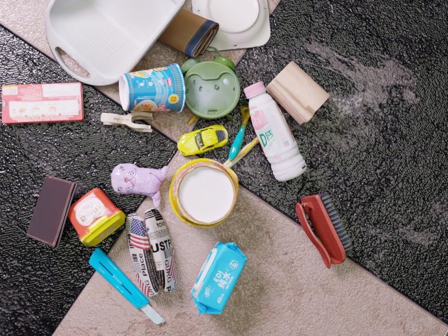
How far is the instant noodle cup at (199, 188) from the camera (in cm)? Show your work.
Edge pixels: (168, 193), (238, 193)
Physical span parallel to the image plane ≈ 13.1 cm
Span in the image = 238 - 168 = 70 px
Focal length ≈ 510 px
Distance from the camera = focal length × physical span / span in the image = 510 × 13.1 / 70 = 95.4 cm
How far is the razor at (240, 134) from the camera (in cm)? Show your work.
Edge pixels: (246, 102), (233, 159)
Physical span parallel to the image plane ≈ 11.9 cm
Span in the image = √((246 - 233)² + (159 - 102)²) = 58 px
Distance from the camera = focal length × physical span / span in the image = 510 × 11.9 / 58 = 104.6 cm
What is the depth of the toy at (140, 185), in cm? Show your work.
Edge pixels: (110, 176), (166, 176)
Physical span parallel to the image plane ≈ 10.8 cm
Span in the image = 166 - 110 = 56 px
Distance from the camera = focal length × physical span / span in the image = 510 × 10.8 / 56 = 98.4 cm
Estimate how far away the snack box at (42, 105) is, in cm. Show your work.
Edge pixels: (1, 104), (82, 101)
Physical span parallel to the image plane ≈ 16.0 cm
Span in the image = √((82 - 1)² + (104 - 101)²) = 81 px
Distance from the camera = focal length × physical span / span in the image = 510 × 16.0 / 81 = 100.7 cm
